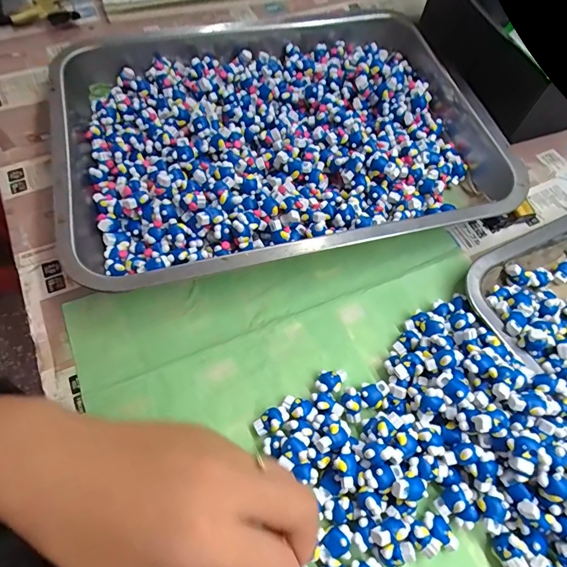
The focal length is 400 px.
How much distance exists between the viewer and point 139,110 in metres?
0.347

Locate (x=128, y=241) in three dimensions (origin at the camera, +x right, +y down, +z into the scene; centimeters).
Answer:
(-11.5, -3.1, 29.3)

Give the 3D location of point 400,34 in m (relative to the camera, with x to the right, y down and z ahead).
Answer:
(0.117, -0.248, 0.407)

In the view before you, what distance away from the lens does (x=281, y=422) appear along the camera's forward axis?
23.9 centimetres

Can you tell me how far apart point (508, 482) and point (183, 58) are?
424mm

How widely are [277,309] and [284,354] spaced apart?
0.113ft

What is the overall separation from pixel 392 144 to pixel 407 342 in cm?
17.3

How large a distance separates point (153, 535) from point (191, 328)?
5.82 inches

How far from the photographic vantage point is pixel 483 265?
29.6cm

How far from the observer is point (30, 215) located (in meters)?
0.319

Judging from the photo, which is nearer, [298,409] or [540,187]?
[298,409]

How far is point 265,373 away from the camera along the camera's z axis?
0.863 feet

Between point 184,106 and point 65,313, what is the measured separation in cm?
19.8

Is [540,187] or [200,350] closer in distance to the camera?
[200,350]

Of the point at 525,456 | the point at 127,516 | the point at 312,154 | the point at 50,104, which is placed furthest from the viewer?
the point at 50,104

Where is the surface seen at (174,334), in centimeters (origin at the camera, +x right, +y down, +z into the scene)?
(-7.6, 3.6, 27.2)

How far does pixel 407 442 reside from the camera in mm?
226

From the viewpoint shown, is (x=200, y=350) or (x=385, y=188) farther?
(x=385, y=188)

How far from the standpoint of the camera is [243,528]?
0.505 ft

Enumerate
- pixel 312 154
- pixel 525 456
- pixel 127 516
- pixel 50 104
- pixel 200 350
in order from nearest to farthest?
1. pixel 127 516
2. pixel 525 456
3. pixel 200 350
4. pixel 312 154
5. pixel 50 104

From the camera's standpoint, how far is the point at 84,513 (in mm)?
146

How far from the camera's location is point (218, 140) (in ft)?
1.011

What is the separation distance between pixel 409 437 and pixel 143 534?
0.500 feet
